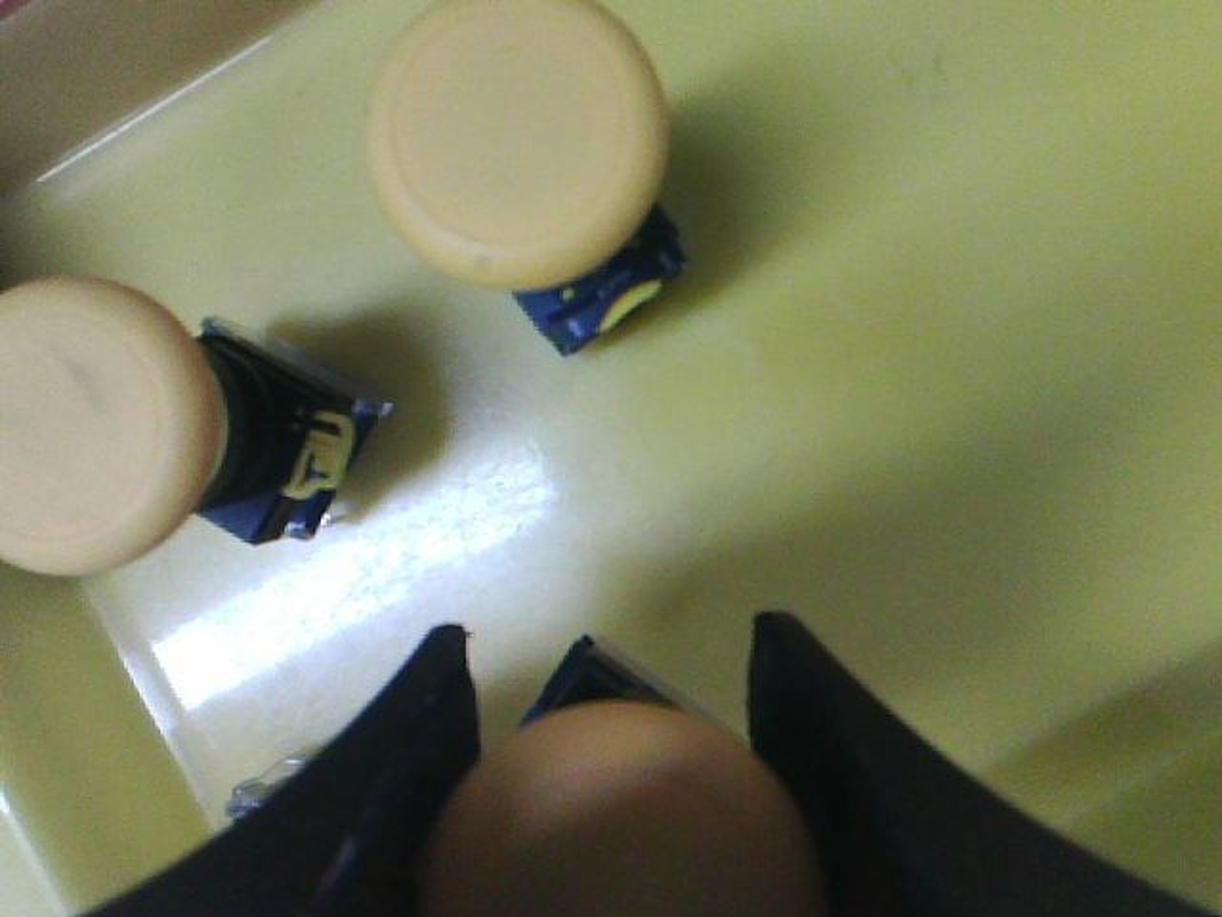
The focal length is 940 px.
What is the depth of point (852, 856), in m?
0.077
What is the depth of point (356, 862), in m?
0.069
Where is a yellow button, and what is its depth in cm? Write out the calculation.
Position in the image: (520, 119)
Opposite edges: (369, 145), (667, 145)
Span in pixels = 667 - 369 = 298 px
Physical span ≈ 3.8 cm
Depth = focal length × physical span / span in pixels = 940 × 3.8 / 298 = 12.0 cm
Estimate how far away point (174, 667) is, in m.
0.198
